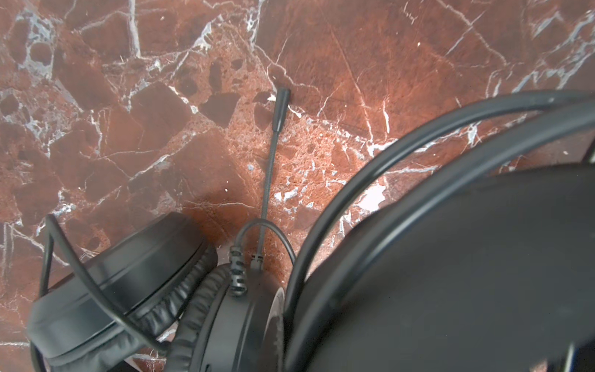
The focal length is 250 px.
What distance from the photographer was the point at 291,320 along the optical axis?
0.084m

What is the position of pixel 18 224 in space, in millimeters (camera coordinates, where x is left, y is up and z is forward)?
(265, -34, 229)

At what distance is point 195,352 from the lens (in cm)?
12.1

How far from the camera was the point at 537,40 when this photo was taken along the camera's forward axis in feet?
0.521

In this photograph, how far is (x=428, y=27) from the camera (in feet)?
0.539

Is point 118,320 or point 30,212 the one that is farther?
point 30,212

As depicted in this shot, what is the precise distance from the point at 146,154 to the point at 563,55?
29.6cm

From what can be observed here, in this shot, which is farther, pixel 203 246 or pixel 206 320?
pixel 203 246

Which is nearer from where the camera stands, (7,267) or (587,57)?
(587,57)

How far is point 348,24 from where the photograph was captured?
0.169 m

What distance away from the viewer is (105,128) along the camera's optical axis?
7.95 inches

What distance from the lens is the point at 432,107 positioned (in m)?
0.172

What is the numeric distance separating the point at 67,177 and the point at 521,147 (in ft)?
0.978

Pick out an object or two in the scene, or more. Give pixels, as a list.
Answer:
- headband [381, 170]

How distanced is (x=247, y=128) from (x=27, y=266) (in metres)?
0.259

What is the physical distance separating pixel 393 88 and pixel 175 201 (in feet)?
0.612

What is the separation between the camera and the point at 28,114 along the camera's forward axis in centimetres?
20.8

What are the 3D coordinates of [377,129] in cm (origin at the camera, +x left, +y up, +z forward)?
(-5.7, 3.7, 17.8)
